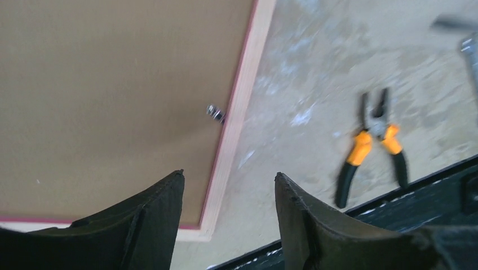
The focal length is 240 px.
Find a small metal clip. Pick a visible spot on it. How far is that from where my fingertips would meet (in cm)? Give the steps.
Where the fingertips would meet: pixel (229, 176), depth: about 14.8 cm
Small metal clip: pixel (214, 111), depth: about 20.5 cm
Forward = object depth - fingertip depth = 20.5 - 14.8 = 5.7 cm
Right of the fingertips: about -1.6 cm
Down from the fingertips: about -4.6 cm
Distance = sqrt(forward^2 + right^2 + down^2) = sqrt(5.7^2 + (-1.6)^2 + (-4.6)^2) = 7.5 cm
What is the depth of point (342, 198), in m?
0.278
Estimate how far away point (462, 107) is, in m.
0.296
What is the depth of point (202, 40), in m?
0.184
